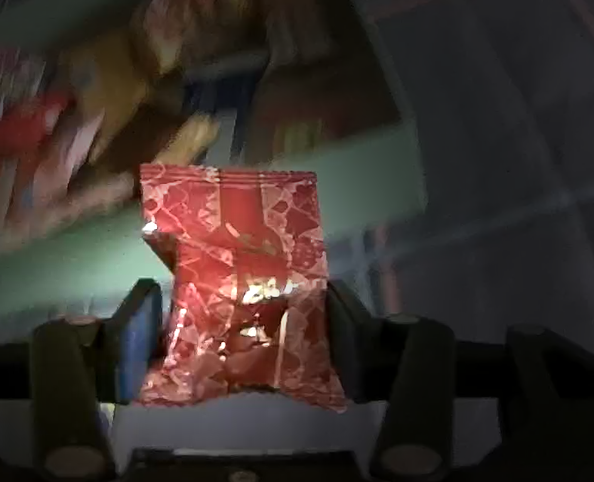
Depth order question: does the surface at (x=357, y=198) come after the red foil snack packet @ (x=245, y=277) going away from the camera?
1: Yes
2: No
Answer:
1
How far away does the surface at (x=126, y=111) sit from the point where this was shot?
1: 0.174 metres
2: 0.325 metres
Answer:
2
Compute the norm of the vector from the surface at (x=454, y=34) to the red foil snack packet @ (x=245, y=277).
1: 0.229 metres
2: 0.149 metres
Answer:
1
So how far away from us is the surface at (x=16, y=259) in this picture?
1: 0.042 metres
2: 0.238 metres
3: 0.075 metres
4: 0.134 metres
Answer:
2
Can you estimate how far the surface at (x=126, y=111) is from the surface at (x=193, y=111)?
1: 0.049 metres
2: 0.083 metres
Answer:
1
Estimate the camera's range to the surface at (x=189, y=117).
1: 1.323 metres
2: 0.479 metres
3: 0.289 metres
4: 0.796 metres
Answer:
3
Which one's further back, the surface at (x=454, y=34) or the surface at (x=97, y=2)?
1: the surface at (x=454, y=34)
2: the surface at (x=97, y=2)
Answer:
2
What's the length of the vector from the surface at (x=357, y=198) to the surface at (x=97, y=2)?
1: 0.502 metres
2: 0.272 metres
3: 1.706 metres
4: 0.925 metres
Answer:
2
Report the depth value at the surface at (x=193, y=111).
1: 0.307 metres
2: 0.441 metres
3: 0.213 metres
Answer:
1
